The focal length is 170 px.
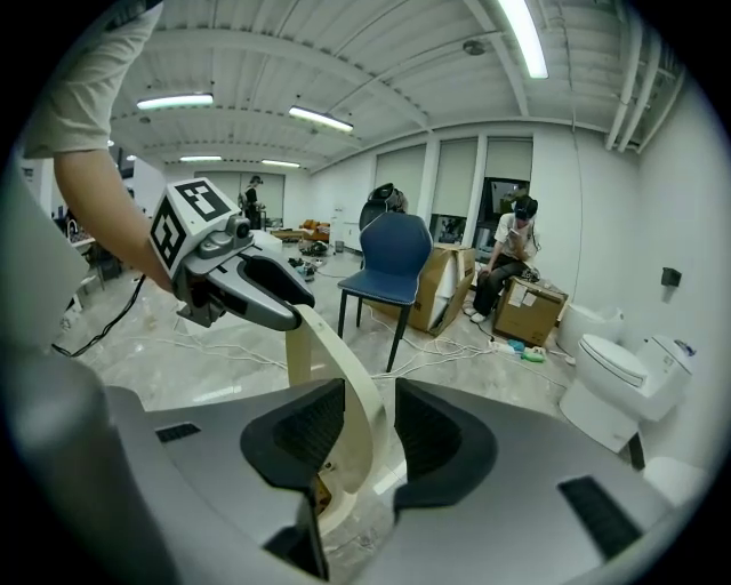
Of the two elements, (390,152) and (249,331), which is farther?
(390,152)

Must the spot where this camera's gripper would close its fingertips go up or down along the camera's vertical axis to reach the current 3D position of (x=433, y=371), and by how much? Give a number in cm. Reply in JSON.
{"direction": "down", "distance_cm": 40.3}

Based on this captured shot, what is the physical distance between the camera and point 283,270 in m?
0.210

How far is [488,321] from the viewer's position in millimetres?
1629

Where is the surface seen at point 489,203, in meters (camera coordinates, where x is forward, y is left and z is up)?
(2.336, -1.965, 1.523)

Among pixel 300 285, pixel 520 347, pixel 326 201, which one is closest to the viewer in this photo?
pixel 300 285

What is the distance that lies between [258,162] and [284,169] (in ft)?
3.398

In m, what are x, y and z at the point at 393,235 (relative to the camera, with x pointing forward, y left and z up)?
(1.083, -0.150, 0.390)

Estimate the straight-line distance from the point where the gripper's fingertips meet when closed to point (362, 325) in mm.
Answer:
1261

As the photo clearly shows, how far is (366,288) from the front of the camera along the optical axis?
864 millimetres

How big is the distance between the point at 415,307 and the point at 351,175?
15.741 ft

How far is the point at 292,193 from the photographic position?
5.936 meters

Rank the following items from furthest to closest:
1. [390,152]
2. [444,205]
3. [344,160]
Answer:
1. [344,160]
2. [390,152]
3. [444,205]

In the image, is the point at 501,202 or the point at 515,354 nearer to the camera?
the point at 515,354

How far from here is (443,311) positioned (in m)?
1.173

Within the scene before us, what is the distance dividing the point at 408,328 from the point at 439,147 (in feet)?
11.478

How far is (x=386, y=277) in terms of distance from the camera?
1.071 metres

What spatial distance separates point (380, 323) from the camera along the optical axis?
1.393 m

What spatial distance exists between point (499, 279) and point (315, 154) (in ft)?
20.330

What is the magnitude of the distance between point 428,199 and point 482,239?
1258mm

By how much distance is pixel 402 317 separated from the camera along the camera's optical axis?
0.824 m

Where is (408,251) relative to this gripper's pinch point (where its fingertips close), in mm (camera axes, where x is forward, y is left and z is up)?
(960, -248, 333)

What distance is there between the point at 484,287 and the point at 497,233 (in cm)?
57.6

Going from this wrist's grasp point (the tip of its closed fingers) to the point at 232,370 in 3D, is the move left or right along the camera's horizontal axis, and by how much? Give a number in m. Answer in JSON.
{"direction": "left", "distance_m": 0.732}

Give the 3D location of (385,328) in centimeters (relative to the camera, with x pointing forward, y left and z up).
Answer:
(134.3, -11.9, -25.5)

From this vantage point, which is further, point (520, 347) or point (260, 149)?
point (260, 149)

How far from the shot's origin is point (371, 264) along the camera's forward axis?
117.2cm
